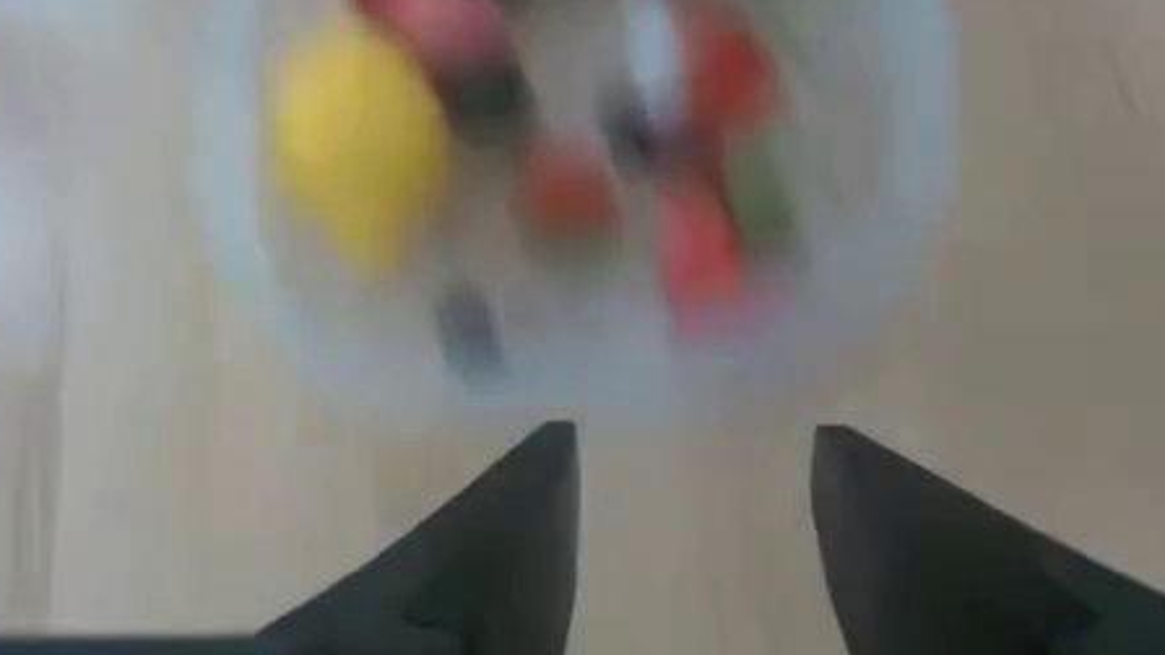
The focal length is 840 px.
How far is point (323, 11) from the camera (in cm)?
26.7
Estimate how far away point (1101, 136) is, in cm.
22.0
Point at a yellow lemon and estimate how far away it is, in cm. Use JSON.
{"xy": [360, 133], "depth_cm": 20.1}
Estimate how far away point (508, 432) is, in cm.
22.3
